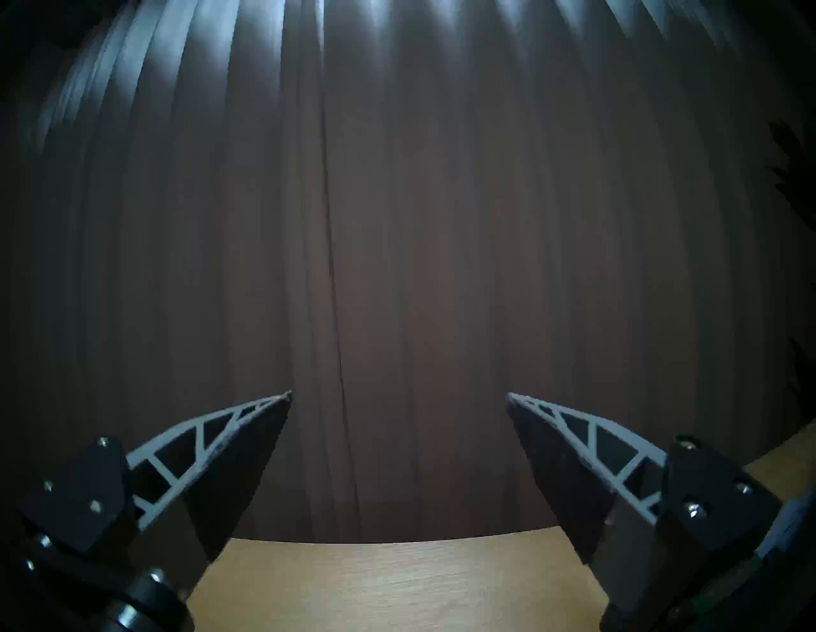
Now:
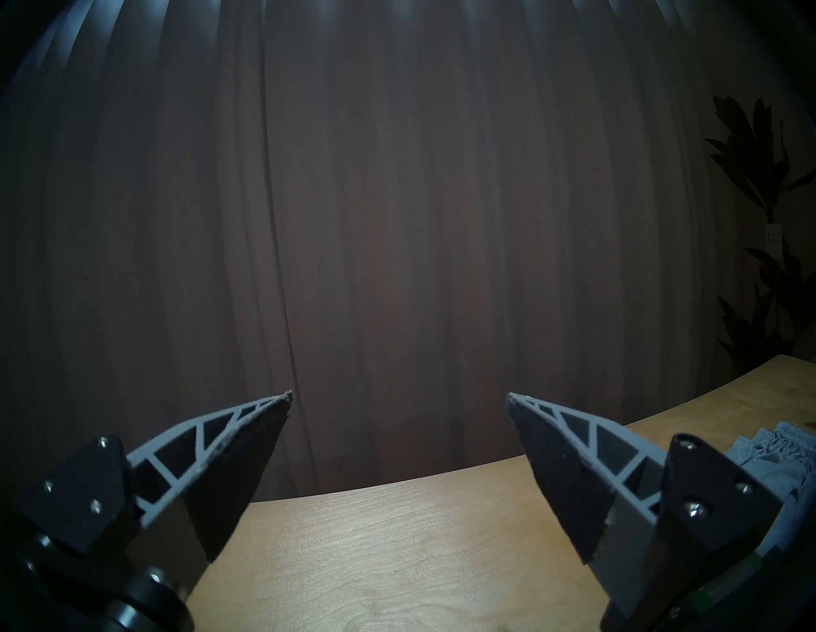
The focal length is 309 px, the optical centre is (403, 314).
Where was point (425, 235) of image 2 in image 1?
[478, 277]
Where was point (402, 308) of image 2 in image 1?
[453, 351]
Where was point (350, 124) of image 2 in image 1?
[405, 172]
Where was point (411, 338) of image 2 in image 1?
[462, 382]
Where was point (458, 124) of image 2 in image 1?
[512, 166]
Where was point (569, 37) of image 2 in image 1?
[622, 69]
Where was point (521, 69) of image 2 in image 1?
[575, 106]
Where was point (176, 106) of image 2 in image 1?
[244, 156]
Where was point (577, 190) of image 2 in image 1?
[641, 227]
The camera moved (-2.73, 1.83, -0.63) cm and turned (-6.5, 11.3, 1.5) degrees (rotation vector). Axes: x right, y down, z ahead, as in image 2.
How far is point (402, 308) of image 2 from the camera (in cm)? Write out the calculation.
Same point in image 1: (453, 351)
Lens distortion: small
Corrected for the turn = (453, 351) rotated by (6.5, -11.3, -1.5) degrees = (392, 315)
Disparity in x = 392 - 402 = -10 px
Pixels from centre = 392 - 403 = -11 px
Depth = (focal length × move right - pixels from centre × move ahead) / disparity = (309 × (-2.73) - (-11) × (-0.63)) / (-10) = (-843.57 - 6.93) / (-10) = -850.5 / (-10) = 85.0 cm
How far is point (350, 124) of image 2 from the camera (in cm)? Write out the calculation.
Same point in image 1: (405, 172)
Lens distortion: too large to triangulate
Estimated depth ≈ 79.0 cm
